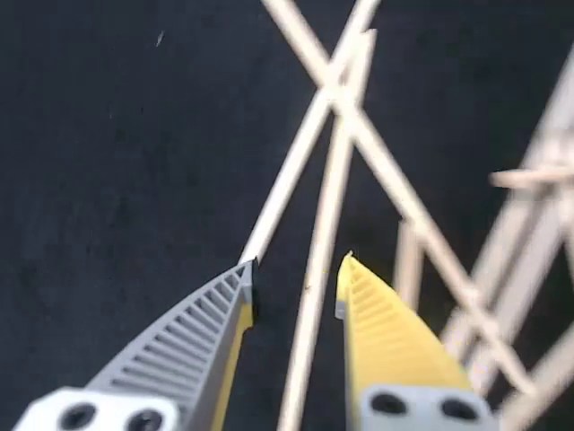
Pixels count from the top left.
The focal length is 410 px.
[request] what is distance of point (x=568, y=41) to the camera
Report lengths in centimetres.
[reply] 16.9
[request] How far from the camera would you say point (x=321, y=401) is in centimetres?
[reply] 17.3
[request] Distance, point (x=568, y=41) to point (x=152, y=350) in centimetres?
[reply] 19.6
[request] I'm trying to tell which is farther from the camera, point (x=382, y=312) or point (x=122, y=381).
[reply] point (x=382, y=312)
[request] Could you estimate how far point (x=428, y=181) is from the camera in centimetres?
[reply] 17.1
